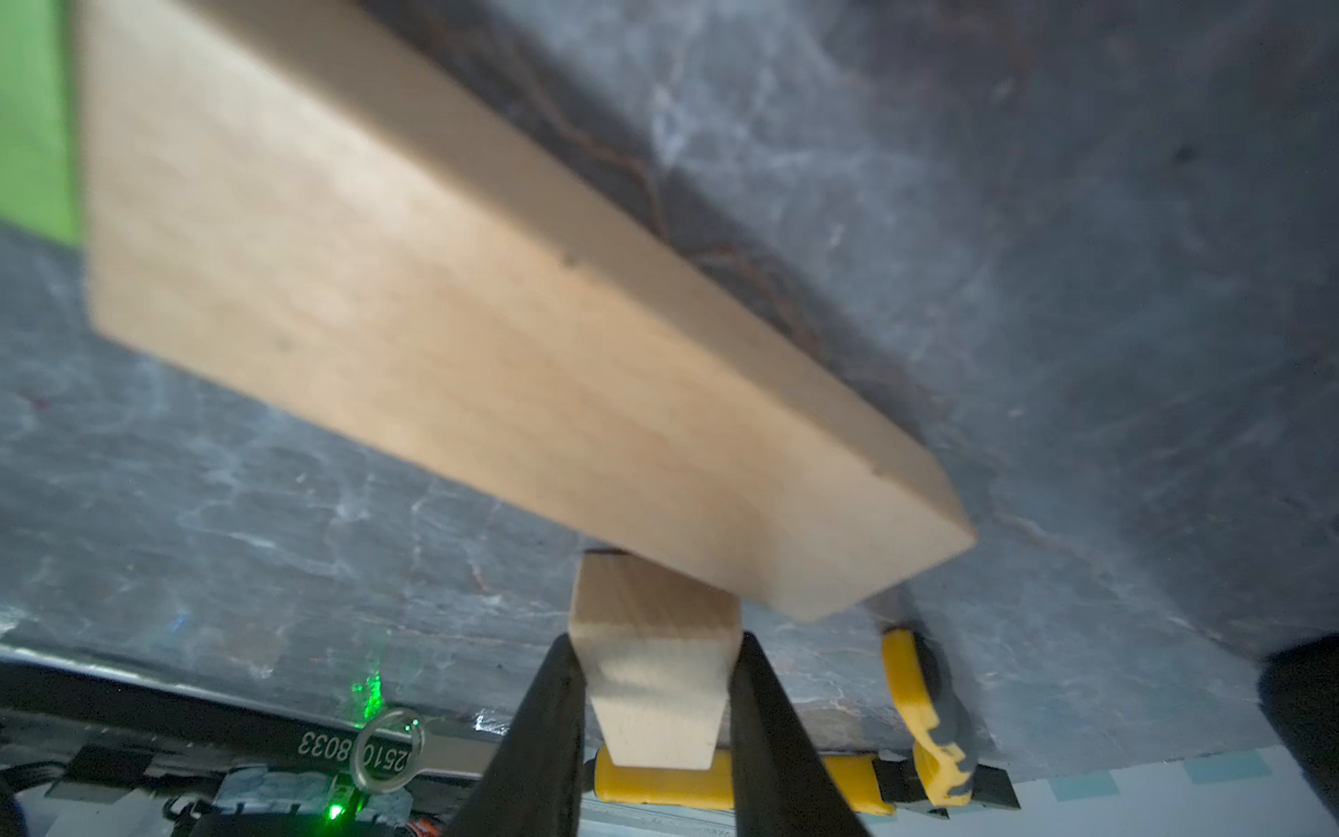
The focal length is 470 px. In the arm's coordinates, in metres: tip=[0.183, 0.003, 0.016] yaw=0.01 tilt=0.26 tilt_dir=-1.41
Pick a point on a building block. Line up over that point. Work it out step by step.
Building block: pixel (657, 695)
Going straight down, the gripper lands at: (661, 672)
Gap right in the picture ≈ -0.001 m
Gap up in the picture ≈ -0.004 m
Picture right, in the arm's axes = (cos(yaw), sin(yaw)) = (cos(0.01), sin(0.01)) = (1.000, 0.010)
Picture up, in the arm's axes = (-sin(yaw), cos(yaw)) = (-0.010, 1.000)
Move = gap right * picture right + gap up * picture up = -0.001 * (1.000, 0.010) + (-0.004) * (-0.010, 1.000) = (-0.001, -0.004) m
New position = tip + move = (0.183, 0.003) + (-0.001, -0.004) = (0.182, -0.001) m
Distance to move = sqrt((-0.001)^2 + (-0.004)^2) = 0.004 m
Lined up before the move (within 0.02 m)? 0.004 < 0.02, so yes
